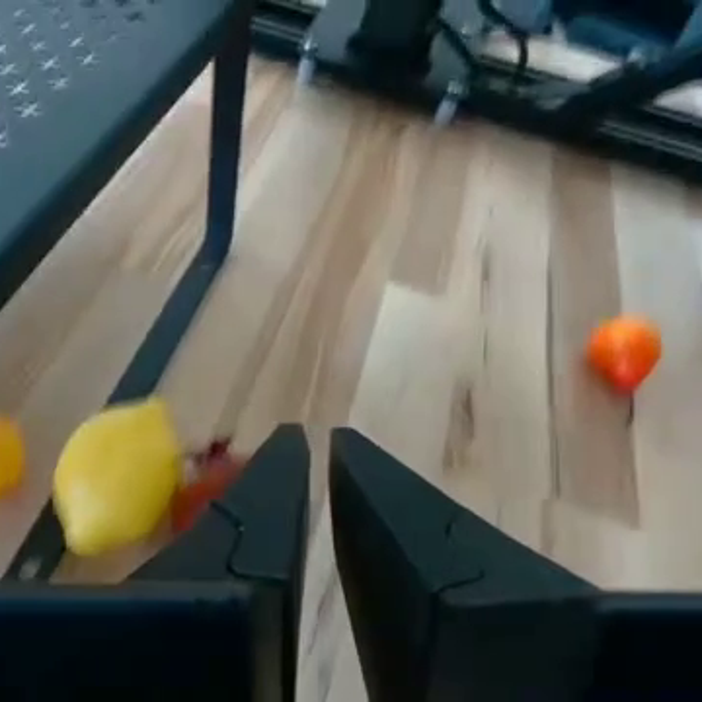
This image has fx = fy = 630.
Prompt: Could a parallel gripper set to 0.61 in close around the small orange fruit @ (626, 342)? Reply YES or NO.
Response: NO

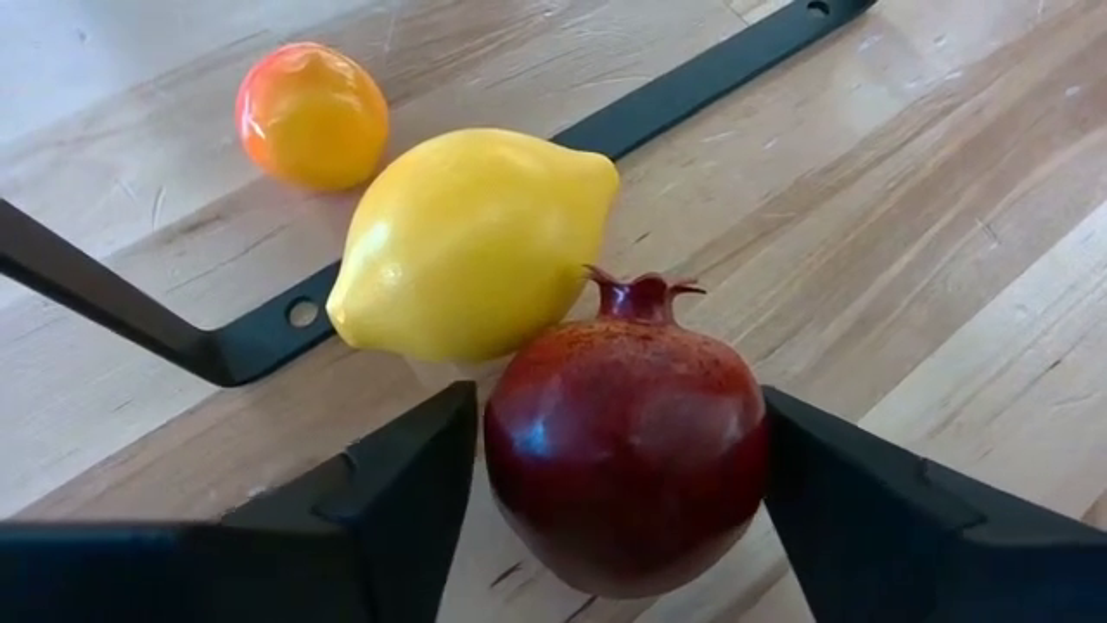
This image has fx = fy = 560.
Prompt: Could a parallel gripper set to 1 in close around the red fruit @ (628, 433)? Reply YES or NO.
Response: NO

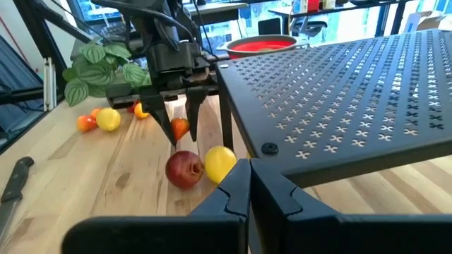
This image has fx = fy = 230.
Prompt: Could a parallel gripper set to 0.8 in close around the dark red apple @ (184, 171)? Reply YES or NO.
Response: NO

